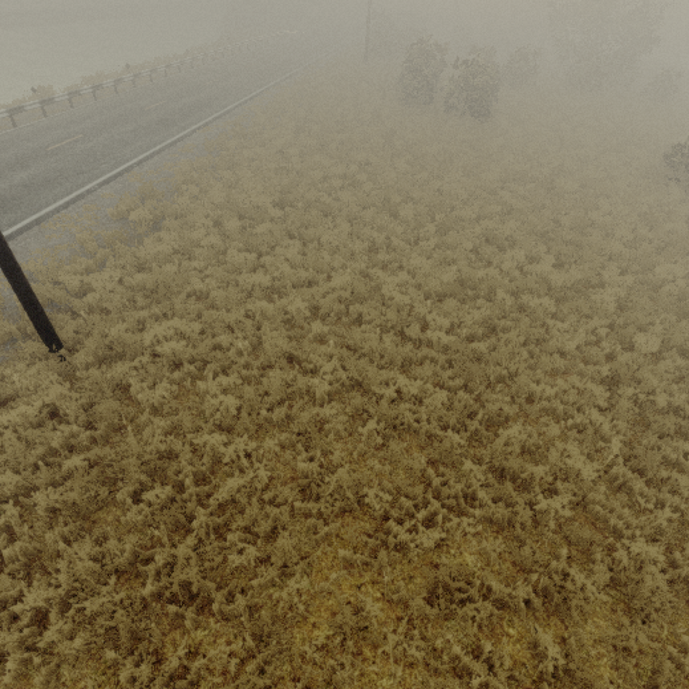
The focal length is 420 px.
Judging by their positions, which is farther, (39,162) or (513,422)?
(39,162)

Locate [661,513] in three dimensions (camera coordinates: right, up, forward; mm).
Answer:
(4918, -2615, 6226)

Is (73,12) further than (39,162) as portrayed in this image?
Yes

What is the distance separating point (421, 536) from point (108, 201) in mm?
15348

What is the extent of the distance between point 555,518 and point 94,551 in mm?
7028

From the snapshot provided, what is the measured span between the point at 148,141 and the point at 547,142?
20344 mm

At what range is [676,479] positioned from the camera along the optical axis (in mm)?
7378

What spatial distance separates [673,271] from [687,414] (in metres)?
6.33

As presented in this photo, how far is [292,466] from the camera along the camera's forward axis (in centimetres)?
758

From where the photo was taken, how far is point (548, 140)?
2354 cm

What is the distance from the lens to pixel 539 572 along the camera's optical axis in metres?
6.14

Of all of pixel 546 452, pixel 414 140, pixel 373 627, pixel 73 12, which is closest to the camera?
pixel 373 627

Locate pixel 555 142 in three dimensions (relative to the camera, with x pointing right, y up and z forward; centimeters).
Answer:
(1139, 1082, 2235)

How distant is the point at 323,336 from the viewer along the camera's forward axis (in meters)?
10.2

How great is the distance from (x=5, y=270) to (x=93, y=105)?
2185 centimetres

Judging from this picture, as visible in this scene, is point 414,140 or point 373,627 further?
point 414,140

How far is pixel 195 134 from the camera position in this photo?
71.3ft

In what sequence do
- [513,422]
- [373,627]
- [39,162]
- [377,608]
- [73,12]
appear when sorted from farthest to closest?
[73,12], [39,162], [513,422], [377,608], [373,627]

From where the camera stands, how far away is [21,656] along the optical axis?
5.30 m

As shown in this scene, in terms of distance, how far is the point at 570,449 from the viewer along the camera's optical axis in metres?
7.28

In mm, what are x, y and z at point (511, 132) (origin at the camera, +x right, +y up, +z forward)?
(9206, 11587, 22913)
